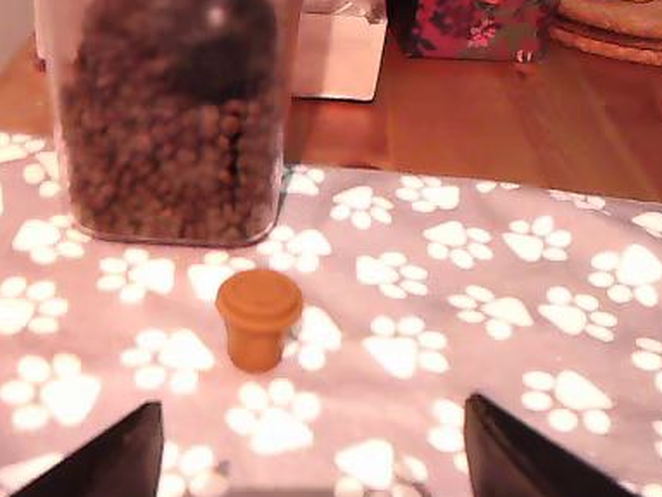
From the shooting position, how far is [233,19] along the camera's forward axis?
282 millimetres

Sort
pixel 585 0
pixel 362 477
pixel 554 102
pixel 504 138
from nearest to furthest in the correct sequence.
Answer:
pixel 362 477 → pixel 504 138 → pixel 554 102 → pixel 585 0

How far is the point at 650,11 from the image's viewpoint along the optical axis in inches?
22.24

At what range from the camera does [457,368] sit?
0.30 meters

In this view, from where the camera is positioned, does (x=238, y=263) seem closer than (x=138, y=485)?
No

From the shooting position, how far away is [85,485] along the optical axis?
0.10 m

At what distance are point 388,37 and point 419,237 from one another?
0.24m

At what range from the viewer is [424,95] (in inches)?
19.36

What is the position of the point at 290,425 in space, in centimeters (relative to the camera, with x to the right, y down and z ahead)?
(-1.4, 6.1, 26.6)

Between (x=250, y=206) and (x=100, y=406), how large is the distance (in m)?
0.11

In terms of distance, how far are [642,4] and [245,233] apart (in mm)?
386

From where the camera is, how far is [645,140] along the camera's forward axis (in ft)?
1.56

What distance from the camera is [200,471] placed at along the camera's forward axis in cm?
24.6

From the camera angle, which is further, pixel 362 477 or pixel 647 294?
pixel 647 294

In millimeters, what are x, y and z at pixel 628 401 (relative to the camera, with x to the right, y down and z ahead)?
(109, 56, 296)

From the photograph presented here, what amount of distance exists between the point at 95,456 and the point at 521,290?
0.864 ft

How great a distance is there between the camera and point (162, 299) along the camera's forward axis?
30.9cm

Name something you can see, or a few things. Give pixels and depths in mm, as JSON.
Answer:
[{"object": "dark scoop", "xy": [214, 11], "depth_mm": 279}, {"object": "worktop", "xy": [619, 349], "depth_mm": 319}]
